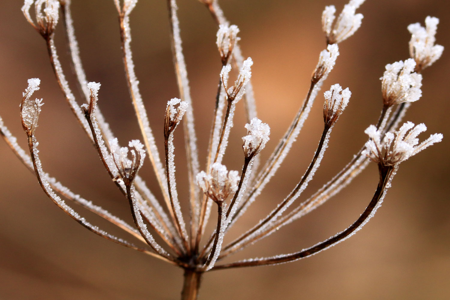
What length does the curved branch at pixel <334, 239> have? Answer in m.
0.025 m

